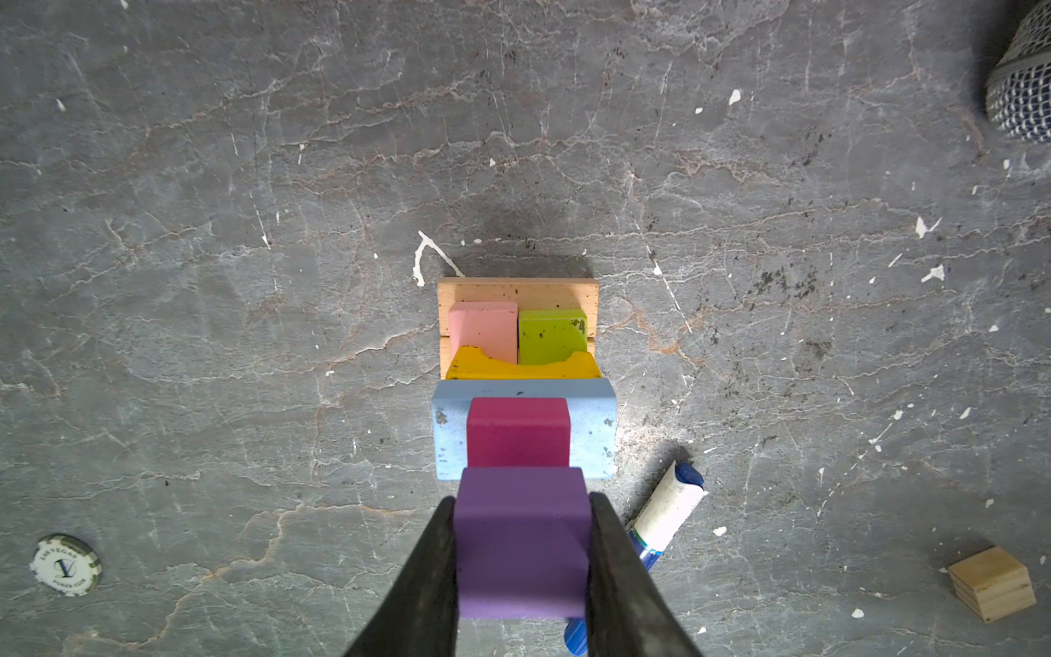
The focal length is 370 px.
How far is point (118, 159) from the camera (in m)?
0.172
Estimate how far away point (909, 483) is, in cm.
21.1
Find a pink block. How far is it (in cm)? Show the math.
Pixel: (483, 322)
Edges: (450, 332), (517, 332)
Span in the image = 517 - 450 = 67 px
Real span ≈ 2.9 cm
Distance = focal length × real span / span in the image = 370 × 2.9 / 67 = 16.0 cm
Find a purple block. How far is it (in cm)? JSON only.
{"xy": [523, 509], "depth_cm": 7.9}
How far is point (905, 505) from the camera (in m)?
0.215
